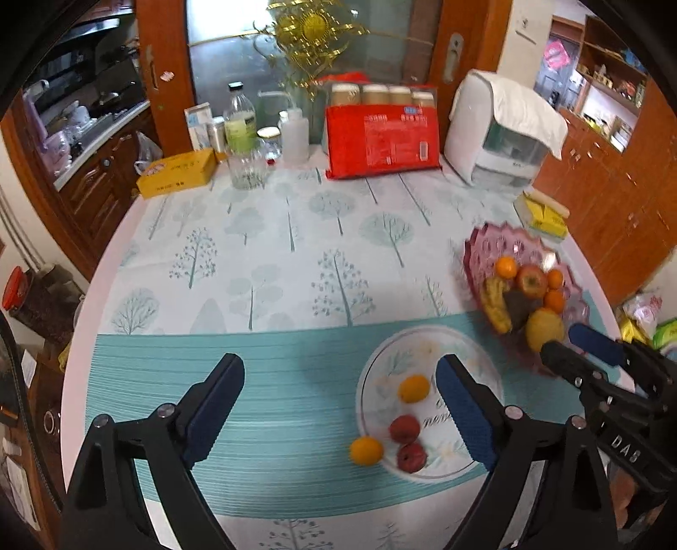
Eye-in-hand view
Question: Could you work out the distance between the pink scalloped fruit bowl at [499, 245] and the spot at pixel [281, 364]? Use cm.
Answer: around 39.4 centimetres

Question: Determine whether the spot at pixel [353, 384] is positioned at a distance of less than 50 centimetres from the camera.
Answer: yes

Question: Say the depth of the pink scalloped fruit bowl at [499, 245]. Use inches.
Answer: around 15.1 inches

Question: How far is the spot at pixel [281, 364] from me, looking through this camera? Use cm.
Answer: around 29.6 centimetres

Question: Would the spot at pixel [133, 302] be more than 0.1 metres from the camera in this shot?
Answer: yes

